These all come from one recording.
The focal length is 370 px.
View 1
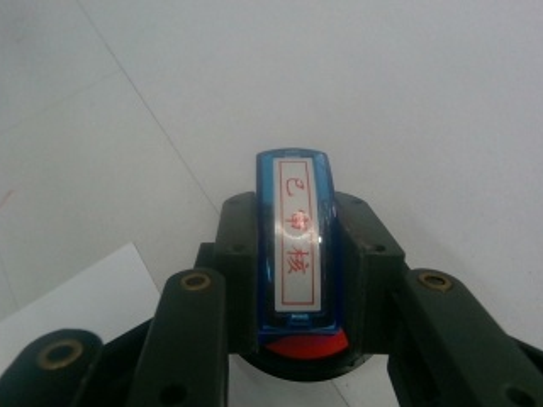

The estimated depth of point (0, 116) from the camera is 19 cm.
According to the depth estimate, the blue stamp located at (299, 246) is 9 cm from the camera.
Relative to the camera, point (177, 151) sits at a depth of 18 cm.
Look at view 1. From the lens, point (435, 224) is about 16 cm away.
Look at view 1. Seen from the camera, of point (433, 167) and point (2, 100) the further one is point (2, 100).
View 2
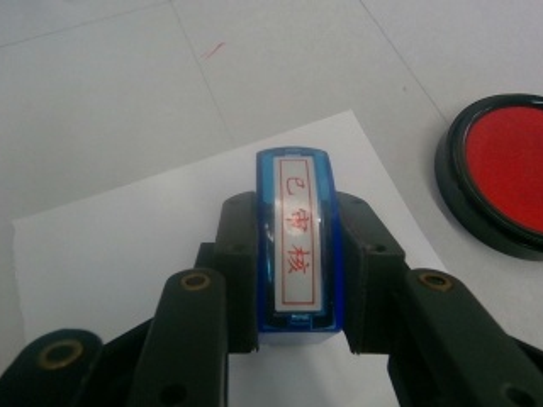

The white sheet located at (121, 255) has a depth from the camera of 14 cm.
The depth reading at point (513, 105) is 16 cm.
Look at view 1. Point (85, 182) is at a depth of 17 cm.
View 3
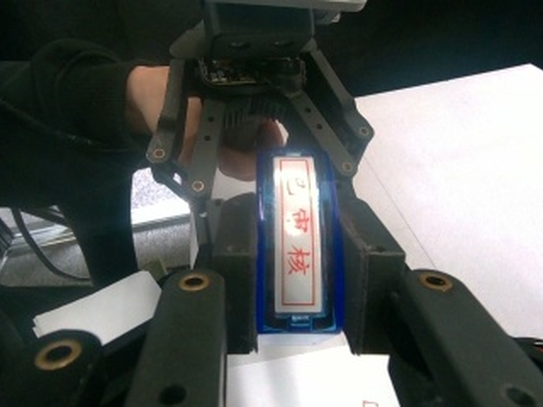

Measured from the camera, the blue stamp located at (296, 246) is 8 cm away.
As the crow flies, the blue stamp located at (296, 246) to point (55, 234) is 151 cm.
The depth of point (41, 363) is 5 cm.
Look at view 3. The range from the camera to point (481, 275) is 29 cm.
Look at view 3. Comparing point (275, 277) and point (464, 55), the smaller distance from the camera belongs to point (275, 277).
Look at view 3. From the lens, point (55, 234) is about 135 cm away.
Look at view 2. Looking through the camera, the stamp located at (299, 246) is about 8 cm away.
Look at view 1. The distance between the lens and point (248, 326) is 8 cm.
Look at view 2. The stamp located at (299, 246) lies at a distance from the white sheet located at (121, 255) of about 9 cm.
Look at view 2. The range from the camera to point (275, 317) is 8 cm.
